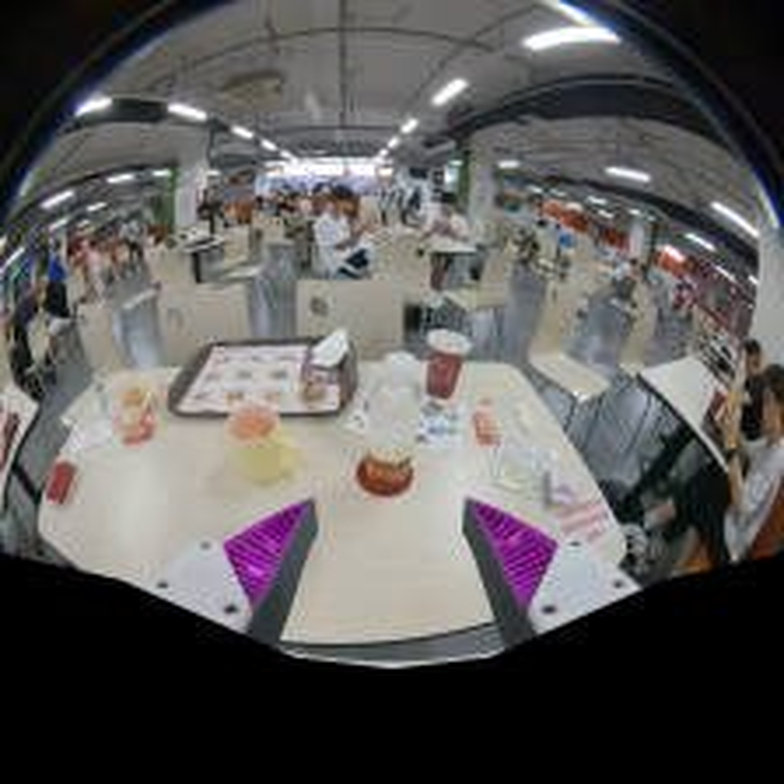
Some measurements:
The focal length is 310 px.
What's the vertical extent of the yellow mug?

I'd say 8.7 cm.

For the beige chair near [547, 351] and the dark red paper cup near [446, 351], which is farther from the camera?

My answer is the beige chair.

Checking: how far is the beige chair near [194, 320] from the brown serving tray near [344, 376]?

Somewhere around 61.0 cm.

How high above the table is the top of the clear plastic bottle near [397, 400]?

It reaches 20.9 cm.

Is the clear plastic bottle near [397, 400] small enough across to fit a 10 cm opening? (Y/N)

Y

